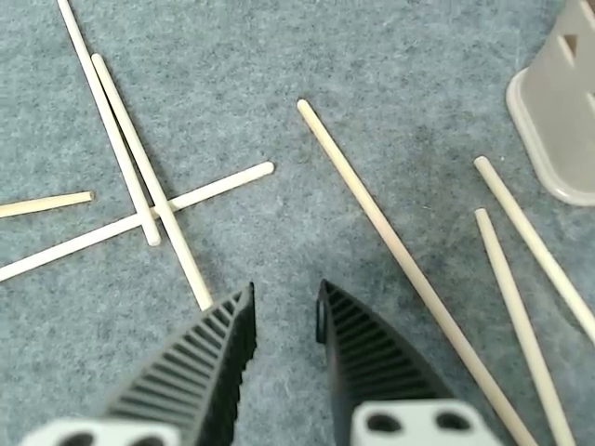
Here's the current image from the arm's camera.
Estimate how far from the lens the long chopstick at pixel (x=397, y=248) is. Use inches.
Roughly 6.8 inches.
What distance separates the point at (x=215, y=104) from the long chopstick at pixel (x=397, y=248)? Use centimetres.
About 11.4 centimetres.
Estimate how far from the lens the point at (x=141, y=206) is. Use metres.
Depth: 0.188 metres.
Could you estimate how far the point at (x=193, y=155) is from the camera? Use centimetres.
Maybe 20.1 centimetres.
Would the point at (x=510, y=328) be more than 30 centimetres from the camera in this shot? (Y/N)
N
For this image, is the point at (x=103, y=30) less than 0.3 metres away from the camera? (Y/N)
Y
